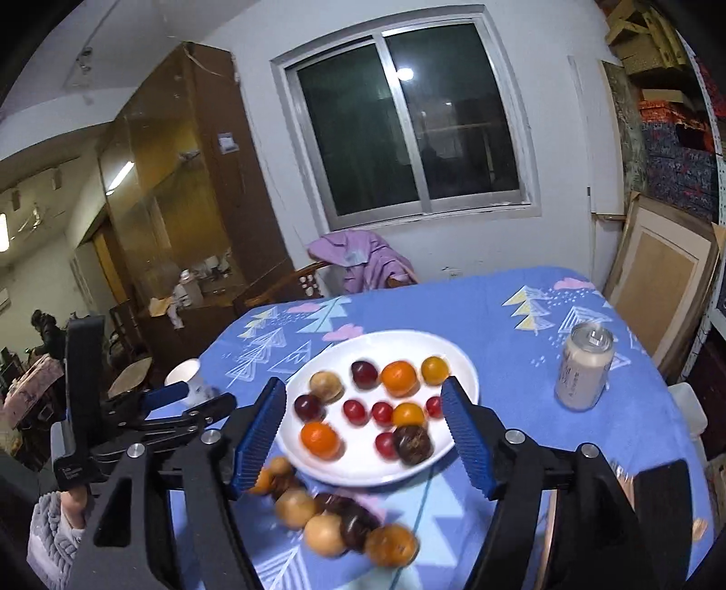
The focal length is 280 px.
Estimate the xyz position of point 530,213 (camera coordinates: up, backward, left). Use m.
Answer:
(0.463, -1.124, -0.803)

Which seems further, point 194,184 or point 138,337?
point 138,337

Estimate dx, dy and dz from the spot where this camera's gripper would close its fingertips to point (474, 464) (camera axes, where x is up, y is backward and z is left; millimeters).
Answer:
(-12, 55, -34)

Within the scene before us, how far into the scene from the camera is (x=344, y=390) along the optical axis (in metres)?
0.381

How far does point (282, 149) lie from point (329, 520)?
155.1 cm

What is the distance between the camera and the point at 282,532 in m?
0.209

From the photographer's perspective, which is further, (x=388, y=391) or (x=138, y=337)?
(x=138, y=337)

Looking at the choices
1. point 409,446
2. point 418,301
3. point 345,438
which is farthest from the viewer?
point 418,301

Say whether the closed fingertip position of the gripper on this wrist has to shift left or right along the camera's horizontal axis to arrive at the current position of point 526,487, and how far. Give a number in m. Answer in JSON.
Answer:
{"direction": "right", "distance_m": 0.040}

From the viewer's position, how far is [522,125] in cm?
96.2

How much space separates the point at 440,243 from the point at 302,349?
1.040 meters

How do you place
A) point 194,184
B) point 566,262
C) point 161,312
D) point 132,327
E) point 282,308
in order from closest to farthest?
point 282,308, point 194,184, point 566,262, point 161,312, point 132,327

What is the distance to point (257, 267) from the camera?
133.1cm

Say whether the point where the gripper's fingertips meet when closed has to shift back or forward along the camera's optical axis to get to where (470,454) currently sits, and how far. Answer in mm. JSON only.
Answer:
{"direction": "back", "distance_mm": 51}

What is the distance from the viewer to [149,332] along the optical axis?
56.48 inches

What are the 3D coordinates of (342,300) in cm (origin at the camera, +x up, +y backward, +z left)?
(2.1, -63.6, 5.0)

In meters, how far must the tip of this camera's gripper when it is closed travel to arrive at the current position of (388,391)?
0.223

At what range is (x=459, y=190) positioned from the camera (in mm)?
1284

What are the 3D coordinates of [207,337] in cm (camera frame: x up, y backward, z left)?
(-14.6, -129.0, 82.0)

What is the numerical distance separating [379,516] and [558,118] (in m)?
1.513

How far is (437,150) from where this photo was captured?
121.3cm

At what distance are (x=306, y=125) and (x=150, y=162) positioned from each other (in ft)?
3.017

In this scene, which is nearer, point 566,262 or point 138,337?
point 566,262

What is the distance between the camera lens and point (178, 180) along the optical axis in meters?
1.093

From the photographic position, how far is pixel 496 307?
0.461m

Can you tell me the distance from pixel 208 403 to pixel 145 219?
1.789m

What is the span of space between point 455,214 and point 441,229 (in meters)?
0.108
